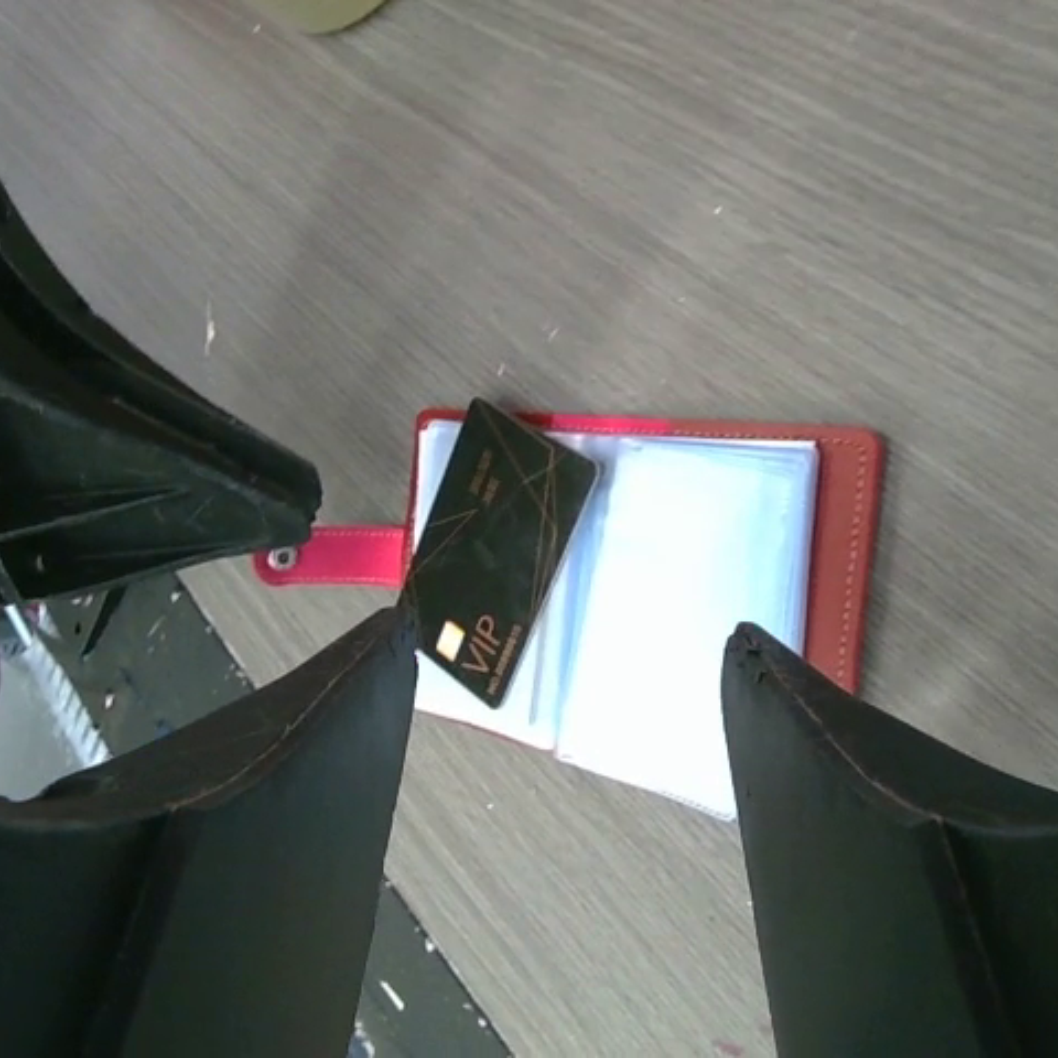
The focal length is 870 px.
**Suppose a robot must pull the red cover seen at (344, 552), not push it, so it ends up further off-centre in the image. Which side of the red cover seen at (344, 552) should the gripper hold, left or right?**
Left

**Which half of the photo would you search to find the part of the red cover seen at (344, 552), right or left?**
Left

